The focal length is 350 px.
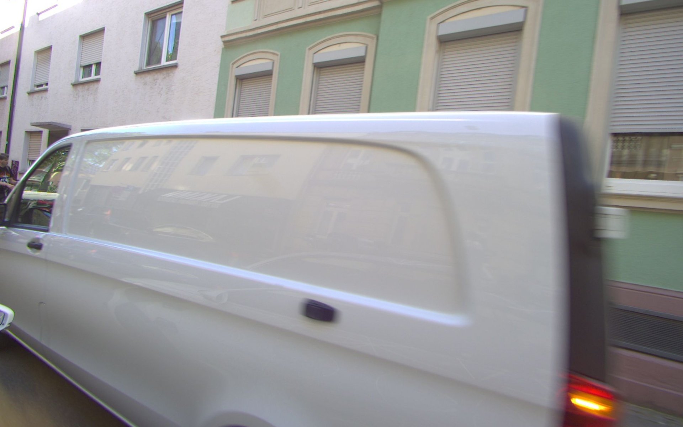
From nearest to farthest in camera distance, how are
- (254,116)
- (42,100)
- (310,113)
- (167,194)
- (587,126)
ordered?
(587,126) → (310,113) → (254,116) → (167,194) → (42,100)

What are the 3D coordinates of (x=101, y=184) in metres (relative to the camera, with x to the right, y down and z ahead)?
(-1.36, -0.21, 1.98)

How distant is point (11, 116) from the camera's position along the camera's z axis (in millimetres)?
13193

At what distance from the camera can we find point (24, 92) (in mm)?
12698

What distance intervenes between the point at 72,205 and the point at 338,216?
6.13ft

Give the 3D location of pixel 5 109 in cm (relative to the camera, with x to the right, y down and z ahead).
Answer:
(-1324, -428, 1377)

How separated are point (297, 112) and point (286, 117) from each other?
5 cm

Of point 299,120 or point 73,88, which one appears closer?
point 299,120

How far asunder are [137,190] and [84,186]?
591mm

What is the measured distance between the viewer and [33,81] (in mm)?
12590

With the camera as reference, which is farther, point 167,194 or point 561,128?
point 167,194

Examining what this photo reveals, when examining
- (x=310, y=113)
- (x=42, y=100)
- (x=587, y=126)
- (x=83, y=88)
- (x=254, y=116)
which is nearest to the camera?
(x=587, y=126)

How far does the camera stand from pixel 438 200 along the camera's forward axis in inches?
41.4

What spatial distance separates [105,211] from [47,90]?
13588 mm

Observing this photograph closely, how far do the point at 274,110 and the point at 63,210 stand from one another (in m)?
1.79

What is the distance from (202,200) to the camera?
4.25 feet

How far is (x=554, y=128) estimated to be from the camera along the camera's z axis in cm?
127

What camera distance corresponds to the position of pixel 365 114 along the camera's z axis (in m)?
1.21

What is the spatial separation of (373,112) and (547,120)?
54cm

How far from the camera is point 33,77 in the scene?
12593 millimetres

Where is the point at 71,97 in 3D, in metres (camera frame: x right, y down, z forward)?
(-8.23, -3.67, 10.64)

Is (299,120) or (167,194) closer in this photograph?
(299,120)

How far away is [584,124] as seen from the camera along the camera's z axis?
1.05m
